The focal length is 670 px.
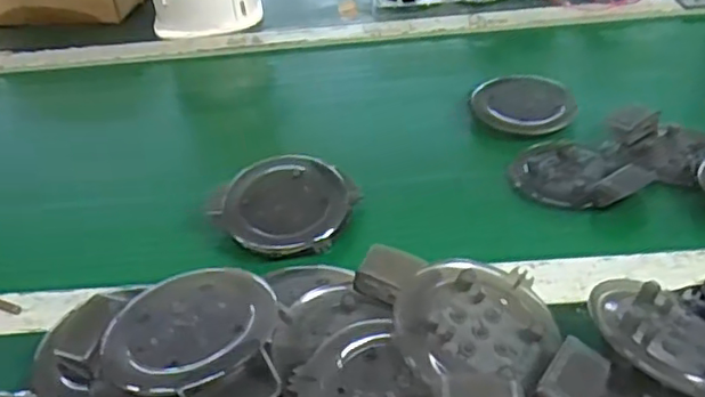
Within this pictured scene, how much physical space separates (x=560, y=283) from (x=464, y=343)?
0.111m

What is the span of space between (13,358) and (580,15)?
654 millimetres

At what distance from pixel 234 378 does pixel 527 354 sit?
14.7cm

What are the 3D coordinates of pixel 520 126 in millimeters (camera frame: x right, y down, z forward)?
(144, -62, 573)

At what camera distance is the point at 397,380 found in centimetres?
31.9

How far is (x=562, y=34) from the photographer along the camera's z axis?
90.5 centimetres

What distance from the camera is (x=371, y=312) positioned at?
36.1cm

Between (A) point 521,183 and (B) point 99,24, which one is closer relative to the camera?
(A) point 521,183

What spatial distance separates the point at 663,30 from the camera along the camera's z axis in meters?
0.815

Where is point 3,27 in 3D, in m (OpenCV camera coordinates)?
(-0.471, -0.231, 0.908)

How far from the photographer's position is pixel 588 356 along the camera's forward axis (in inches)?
12.78

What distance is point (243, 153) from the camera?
92.0 cm

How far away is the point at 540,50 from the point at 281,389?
73.0 cm

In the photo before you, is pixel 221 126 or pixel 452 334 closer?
pixel 452 334

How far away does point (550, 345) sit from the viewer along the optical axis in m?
0.345

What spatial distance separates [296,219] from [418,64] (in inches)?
18.42

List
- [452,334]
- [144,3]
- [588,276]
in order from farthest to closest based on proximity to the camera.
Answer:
[144,3] → [588,276] → [452,334]

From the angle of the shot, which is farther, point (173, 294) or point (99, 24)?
point (99, 24)

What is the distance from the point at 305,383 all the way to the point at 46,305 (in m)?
0.222

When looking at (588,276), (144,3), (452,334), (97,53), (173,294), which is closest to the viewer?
(452,334)

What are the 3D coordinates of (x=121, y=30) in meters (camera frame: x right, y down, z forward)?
(-0.309, -0.225, 0.898)

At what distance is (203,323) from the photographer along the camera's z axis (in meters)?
0.345

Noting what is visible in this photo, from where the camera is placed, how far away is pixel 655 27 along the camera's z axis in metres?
0.823
